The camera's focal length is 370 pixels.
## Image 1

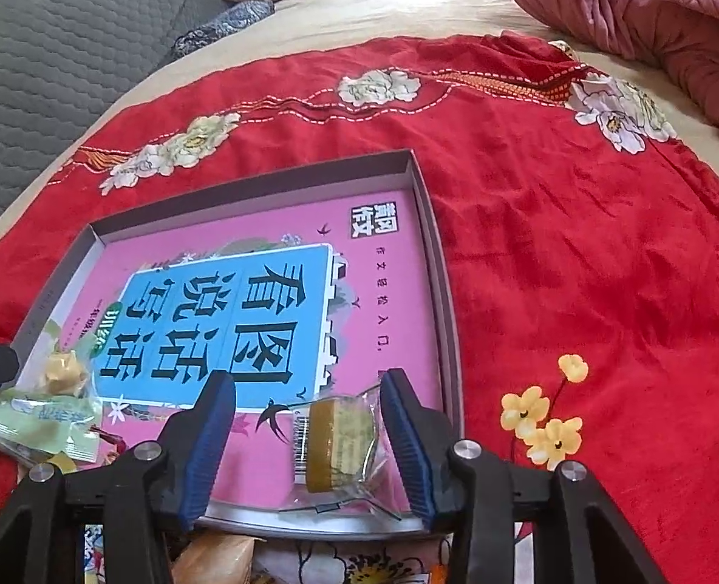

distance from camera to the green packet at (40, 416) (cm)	15.6
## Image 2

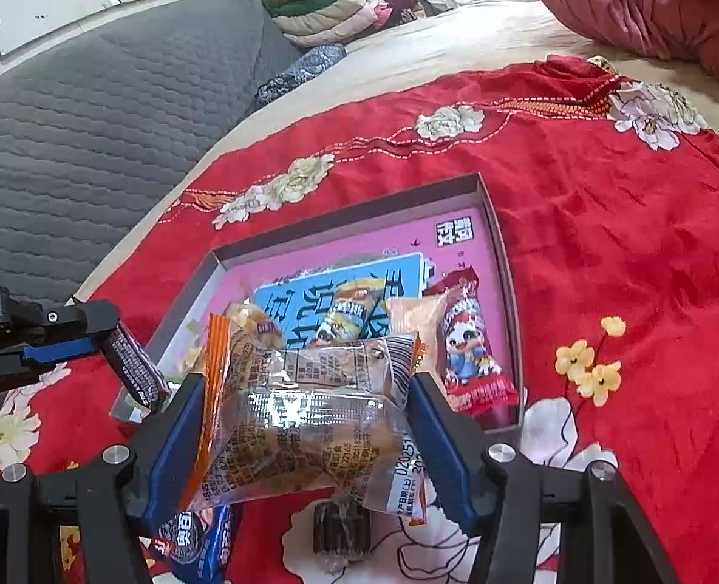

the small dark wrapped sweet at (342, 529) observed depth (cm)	15.0
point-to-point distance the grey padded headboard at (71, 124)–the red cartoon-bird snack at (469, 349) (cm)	97.2
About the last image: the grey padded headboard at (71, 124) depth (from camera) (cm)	63.3
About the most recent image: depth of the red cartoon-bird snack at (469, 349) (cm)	17.6
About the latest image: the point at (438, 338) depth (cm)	20.0
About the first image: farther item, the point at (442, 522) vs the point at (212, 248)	point at (212, 248)
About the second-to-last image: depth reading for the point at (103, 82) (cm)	71.5
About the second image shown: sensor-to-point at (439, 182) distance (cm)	30.5
